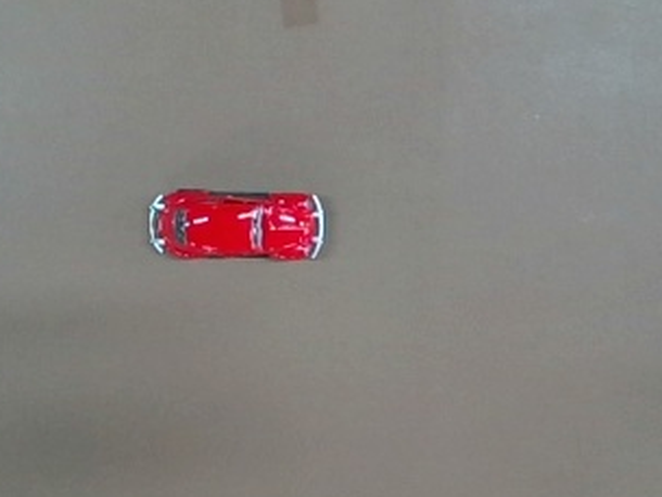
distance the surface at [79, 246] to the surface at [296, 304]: 155mm
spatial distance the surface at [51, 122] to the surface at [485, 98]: 291mm
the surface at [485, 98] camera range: 563mm
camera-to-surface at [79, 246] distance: 578mm
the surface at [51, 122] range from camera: 565mm
